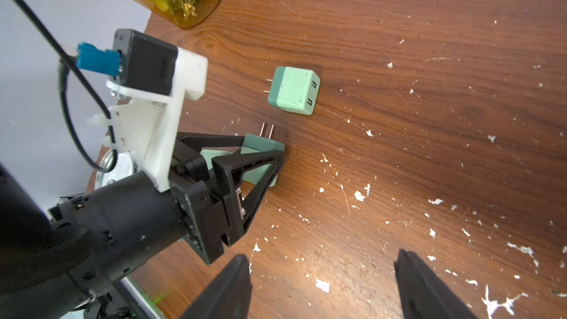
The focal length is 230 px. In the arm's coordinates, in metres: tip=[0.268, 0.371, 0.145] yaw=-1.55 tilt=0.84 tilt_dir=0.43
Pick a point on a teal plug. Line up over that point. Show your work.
Teal plug: at (296, 82)
Spot straight below the gripper: (373, 237)
Gap right in the picture ≈ -0.067 m
Gap up in the picture ≈ 0.147 m
Picture right, in the arm's axes = (cos(yaw), sin(yaw)) = (cos(-1.55), sin(-1.55)) = (0.021, -1.000)
Picture up, in the arm's axes = (-sin(yaw), cos(yaw)) = (1.000, 0.021)
Move = gap right * picture right + gap up * picture up = -0.067 * (0.021, -1.000) + 0.147 * (1.000, 0.021) = (0.146, 0.070) m
Goal = tip + move = (0.268, 0.371) + (0.146, 0.070) = (0.414, 0.441) m
Distance to move = sqrt(0.146^2 + 0.070^2) = 0.162 m
Lined up already (within 0.02 m)? 0.162 >= 0.02, so no
